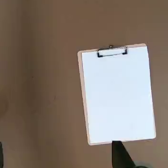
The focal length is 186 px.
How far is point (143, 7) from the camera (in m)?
0.59
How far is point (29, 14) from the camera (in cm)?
60.8
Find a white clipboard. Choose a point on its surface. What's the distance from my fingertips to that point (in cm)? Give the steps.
Where the fingertips would meet: pixel (58, 142), depth ≈ 15.6 cm
White clipboard: pixel (118, 98), depth ≈ 60.1 cm
Forward = object depth - fingertip depth = 60.1 - 15.6 = 44.5 cm
Right of the fingertips ≈ 17.0 cm
Down from the fingertips ≈ 1.3 cm
Distance = √(forward² + right² + down²) = √(44.5² + 17.0² + 1.3²) = 47.7 cm
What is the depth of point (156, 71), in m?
0.60
